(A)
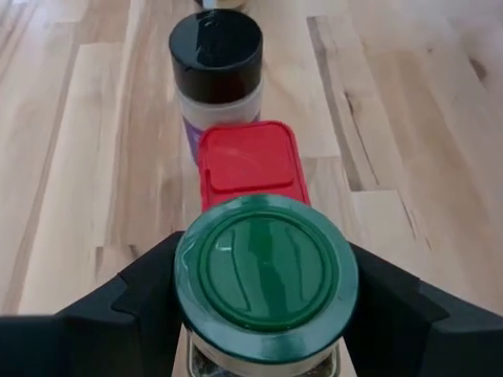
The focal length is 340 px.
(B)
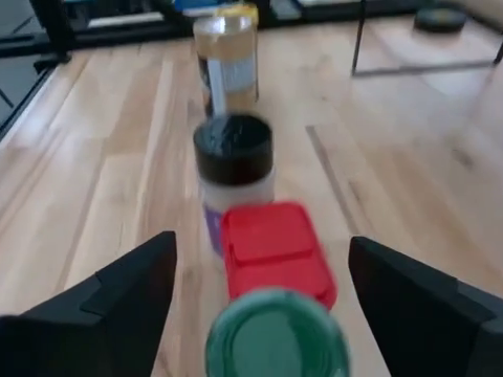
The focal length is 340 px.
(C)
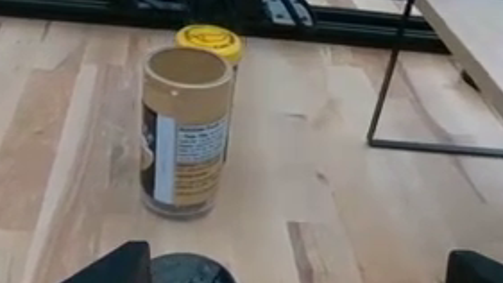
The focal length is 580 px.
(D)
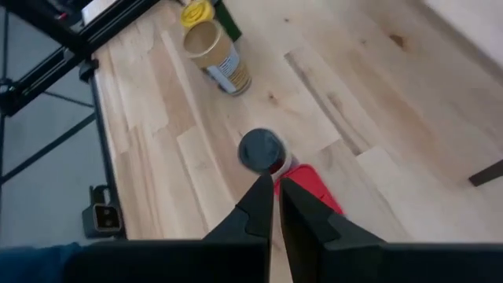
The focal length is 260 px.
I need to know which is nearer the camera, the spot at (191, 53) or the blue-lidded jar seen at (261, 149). blue-lidded jar seen at (261, 149)
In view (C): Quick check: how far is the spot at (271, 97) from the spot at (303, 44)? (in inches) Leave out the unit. 5.9
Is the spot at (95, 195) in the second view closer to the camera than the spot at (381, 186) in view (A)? No.
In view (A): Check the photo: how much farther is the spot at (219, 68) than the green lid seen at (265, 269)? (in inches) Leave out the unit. 2.7
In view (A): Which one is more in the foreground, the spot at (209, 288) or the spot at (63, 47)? spot at (209, 288)
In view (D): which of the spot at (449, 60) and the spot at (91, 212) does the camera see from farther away spot at (91, 212)
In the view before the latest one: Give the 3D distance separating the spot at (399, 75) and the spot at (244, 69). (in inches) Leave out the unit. 7.2
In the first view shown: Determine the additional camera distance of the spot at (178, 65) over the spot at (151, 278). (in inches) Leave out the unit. 3.3
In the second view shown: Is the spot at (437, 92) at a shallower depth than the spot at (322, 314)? No.
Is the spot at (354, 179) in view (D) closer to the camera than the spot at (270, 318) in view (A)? No.
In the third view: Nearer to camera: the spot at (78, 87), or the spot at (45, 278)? spot at (45, 278)
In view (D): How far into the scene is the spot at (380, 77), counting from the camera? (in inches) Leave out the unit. 13.4
